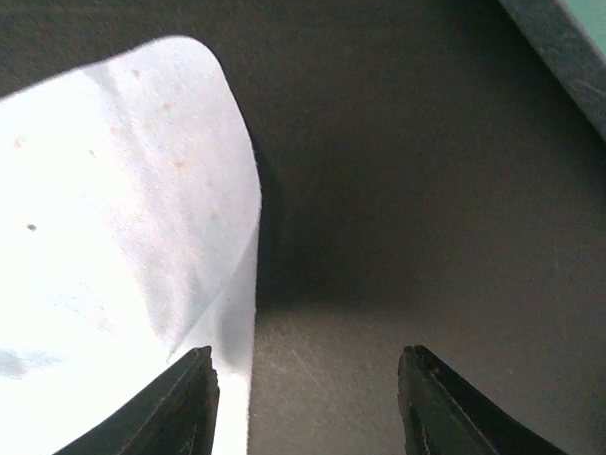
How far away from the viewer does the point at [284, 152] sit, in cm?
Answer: 10.6 centimeters.
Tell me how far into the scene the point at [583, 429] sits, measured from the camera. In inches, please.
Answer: 5.7 inches.
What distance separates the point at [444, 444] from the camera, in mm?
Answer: 69 millimeters.
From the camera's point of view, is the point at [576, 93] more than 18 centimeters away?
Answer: No.
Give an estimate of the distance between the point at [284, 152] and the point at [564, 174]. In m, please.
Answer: 0.086 meters.
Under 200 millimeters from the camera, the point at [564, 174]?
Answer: Yes.
